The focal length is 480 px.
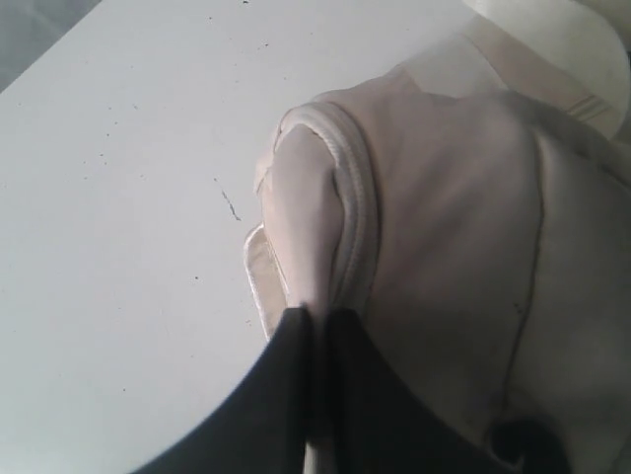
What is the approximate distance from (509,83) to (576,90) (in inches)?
1.45

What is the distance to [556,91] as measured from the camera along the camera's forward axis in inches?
10.98

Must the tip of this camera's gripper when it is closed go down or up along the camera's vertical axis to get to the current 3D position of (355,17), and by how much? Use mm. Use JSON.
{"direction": "up", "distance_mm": 176}

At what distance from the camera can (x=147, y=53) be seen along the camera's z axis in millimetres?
429

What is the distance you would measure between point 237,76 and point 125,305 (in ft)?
0.649

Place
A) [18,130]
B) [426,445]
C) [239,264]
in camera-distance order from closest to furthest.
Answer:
[426,445]
[239,264]
[18,130]

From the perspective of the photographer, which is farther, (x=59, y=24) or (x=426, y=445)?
(x=59, y=24)

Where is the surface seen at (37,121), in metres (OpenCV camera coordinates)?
(-0.262, -0.088, 0.465)

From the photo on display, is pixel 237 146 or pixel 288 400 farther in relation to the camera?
pixel 237 146

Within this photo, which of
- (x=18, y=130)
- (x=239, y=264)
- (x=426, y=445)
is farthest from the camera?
(x=18, y=130)

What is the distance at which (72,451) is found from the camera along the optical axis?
1.185 ft

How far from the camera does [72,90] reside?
457mm

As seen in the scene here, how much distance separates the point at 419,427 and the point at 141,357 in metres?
0.329

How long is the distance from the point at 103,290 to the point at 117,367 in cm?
6.2

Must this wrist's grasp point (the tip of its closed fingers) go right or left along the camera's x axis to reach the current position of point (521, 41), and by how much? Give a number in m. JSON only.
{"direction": "right", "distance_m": 0.124}

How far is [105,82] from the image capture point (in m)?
0.442

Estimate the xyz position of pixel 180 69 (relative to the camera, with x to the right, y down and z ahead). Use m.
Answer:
(-0.112, -0.122, 0.411)

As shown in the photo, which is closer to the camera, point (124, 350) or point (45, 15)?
point (124, 350)

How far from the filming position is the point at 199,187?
375 mm

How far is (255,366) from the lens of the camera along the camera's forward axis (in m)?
0.089

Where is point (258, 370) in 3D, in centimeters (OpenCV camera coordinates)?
(-1.0, 2.8, 8.7)

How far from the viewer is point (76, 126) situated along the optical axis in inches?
17.45

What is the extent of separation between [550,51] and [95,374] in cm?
38.1

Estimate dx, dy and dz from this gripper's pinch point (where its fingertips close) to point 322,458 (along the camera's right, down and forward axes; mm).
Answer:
(0, 21, -14)

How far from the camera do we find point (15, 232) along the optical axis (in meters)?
0.442

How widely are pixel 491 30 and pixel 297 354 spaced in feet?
0.942

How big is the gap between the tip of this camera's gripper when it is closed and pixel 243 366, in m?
0.222
